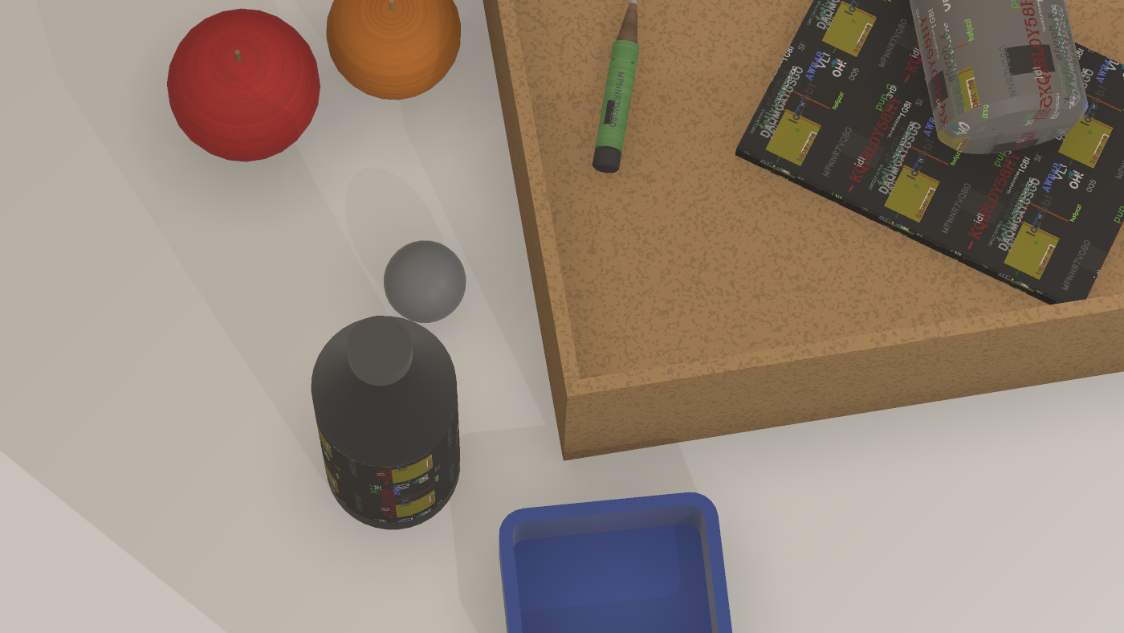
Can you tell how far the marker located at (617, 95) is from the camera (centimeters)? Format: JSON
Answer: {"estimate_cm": 186}
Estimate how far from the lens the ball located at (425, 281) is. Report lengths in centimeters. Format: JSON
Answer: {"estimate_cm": 180}
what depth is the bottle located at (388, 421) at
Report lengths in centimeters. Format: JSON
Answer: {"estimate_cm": 165}
